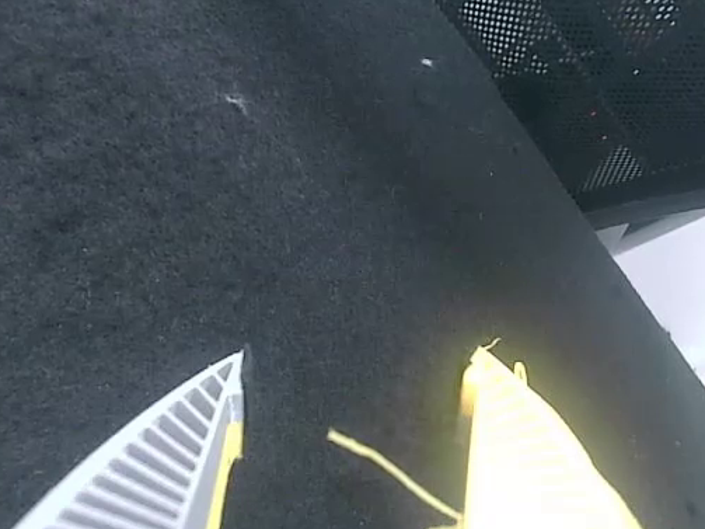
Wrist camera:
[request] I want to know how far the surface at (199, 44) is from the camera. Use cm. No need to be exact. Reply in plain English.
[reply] Along the camera's viewing axis, the surface at (199, 44) is 26 cm out.
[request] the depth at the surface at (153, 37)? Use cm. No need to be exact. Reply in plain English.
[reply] In camera coordinates, the surface at (153, 37) has a depth of 25 cm.
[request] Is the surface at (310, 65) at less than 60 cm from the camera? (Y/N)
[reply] Y.
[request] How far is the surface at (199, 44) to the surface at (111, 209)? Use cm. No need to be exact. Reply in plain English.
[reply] Taking depth into account, the surface at (199, 44) and the surface at (111, 209) are 10 cm apart.
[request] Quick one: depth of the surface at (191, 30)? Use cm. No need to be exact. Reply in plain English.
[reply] The distance between the lens and the surface at (191, 30) is 26 cm.
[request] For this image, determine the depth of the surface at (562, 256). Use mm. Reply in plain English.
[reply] The surface at (562, 256) sits 377 mm from the camera.
